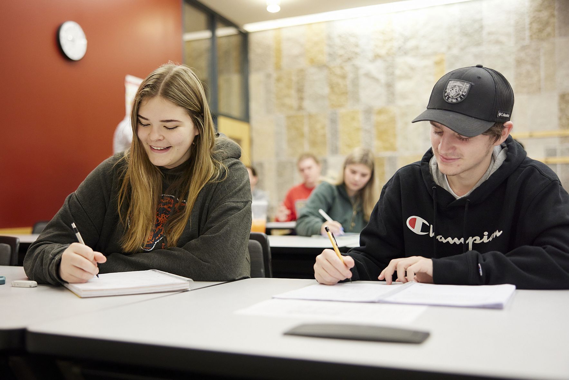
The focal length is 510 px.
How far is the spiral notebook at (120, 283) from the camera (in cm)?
117.0
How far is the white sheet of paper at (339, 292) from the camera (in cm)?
109.4
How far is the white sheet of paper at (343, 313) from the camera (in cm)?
89.4
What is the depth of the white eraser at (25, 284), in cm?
127.4
